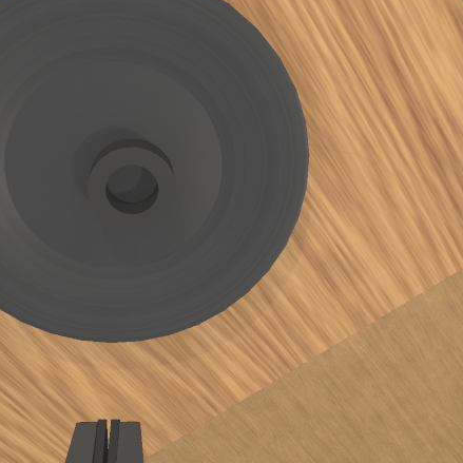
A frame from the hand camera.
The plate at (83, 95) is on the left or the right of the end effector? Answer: I'm going with left.
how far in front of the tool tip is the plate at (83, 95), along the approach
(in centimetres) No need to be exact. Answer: That'd be 23 cm.
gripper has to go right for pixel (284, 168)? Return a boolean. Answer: true
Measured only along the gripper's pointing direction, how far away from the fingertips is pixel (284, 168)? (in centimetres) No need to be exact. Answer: Something like 22 cm.
